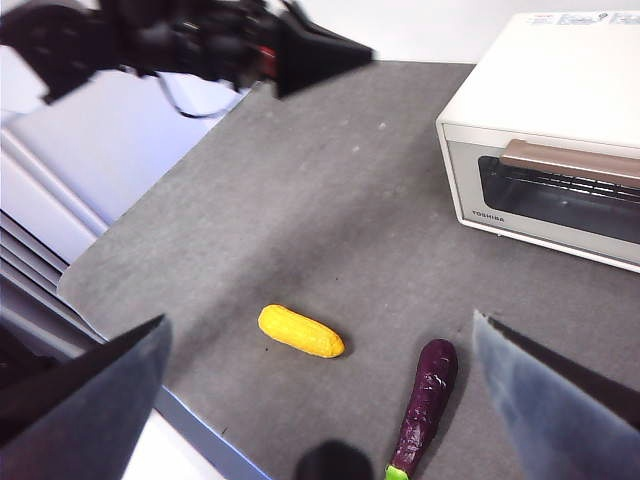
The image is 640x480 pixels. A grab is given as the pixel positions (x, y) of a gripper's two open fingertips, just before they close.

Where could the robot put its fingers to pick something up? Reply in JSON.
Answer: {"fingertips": [[283, 361], [318, 313]]}

